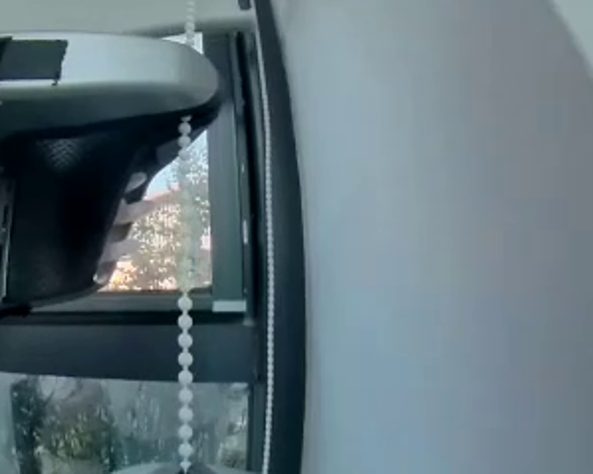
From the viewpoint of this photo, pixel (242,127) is 0.327 meters away.
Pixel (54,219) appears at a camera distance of 0.107 meters.
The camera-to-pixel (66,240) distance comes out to 0.109 meters.
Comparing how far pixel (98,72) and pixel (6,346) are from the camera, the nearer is pixel (98,72).
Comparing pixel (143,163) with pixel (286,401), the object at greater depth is pixel (286,401).
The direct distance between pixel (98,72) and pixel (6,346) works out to 0.327 meters.
